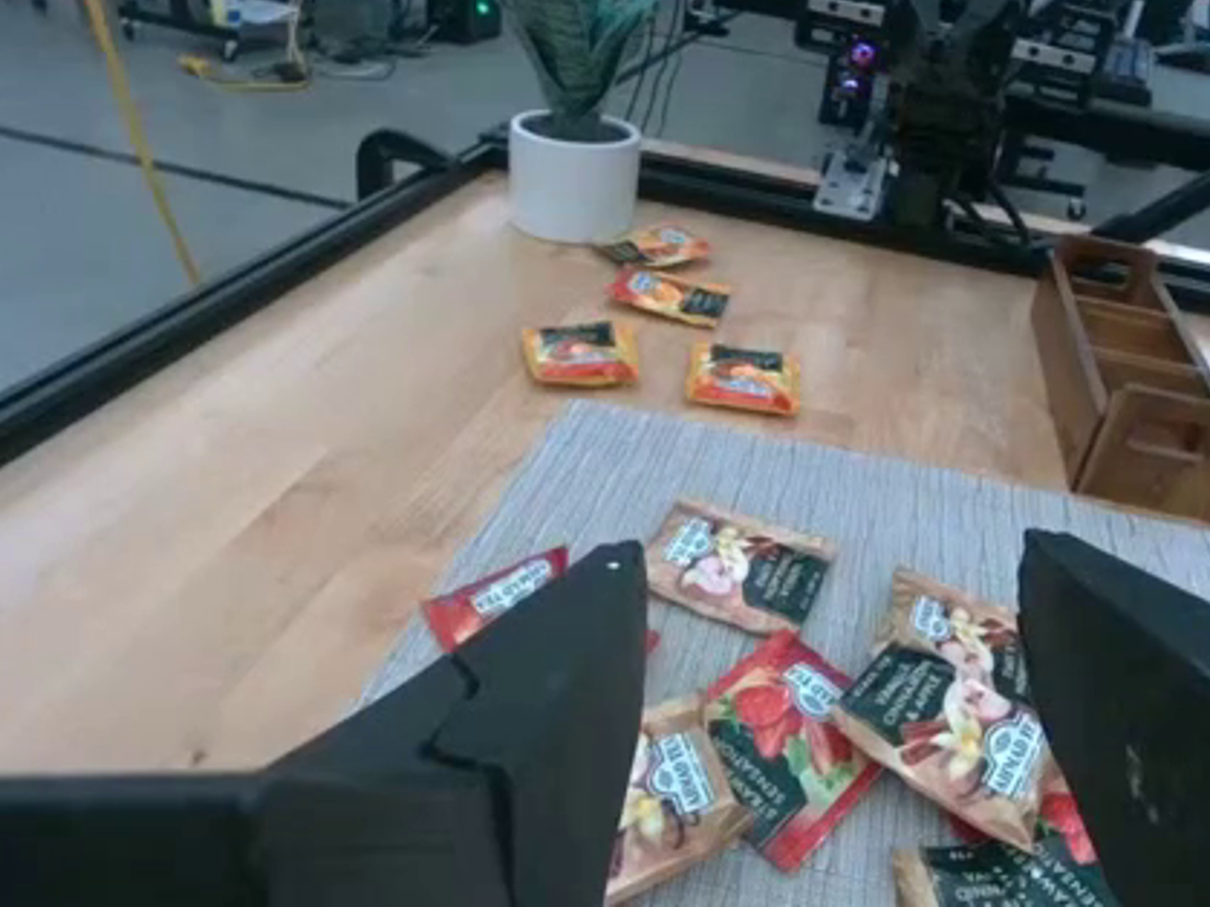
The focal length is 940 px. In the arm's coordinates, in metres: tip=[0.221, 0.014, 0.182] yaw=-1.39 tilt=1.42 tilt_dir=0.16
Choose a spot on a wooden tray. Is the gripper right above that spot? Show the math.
Wooden tray: pixel (1150, 426)
Spot straight below the gripper: below the picture
Offset right in the picture ~ 0.214 m
Offset up in the picture ~ 0.308 m
Picture right, in the arm's axes = (cos(yaw), sin(yaw)) = (cos(-1.39), sin(-1.39)) = (0.180, -0.984)
Picture up, in the arm's axes = (-sin(yaw), cos(yaw)) = (0.984, 0.180)
Move = offset right * picture right + offset up * picture up = 0.214 * (0.180, -0.984) + 0.308 * (0.984, 0.180) = (0.342, -0.155) m
Target = tip + move = (0.221, 0.014) + (0.342, -0.155) = (0.563, -0.141) m
Distance to move = sqrt(0.342**2 + (-0.155)**2) = 0.375 m
Lined up (within 0.02 m)? 0.375 >= 0.02, so no
